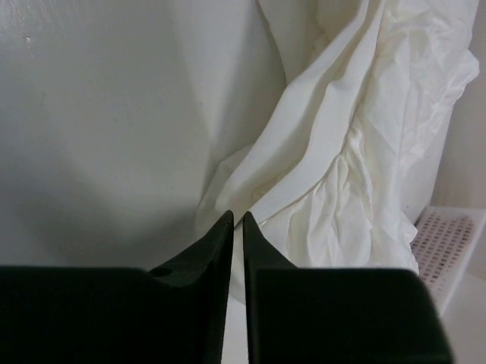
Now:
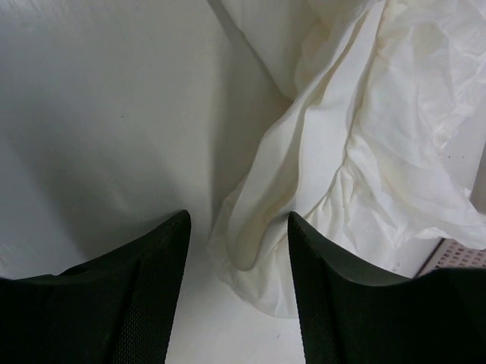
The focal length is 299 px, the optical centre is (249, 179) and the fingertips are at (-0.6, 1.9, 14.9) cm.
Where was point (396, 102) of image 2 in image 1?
[397, 91]
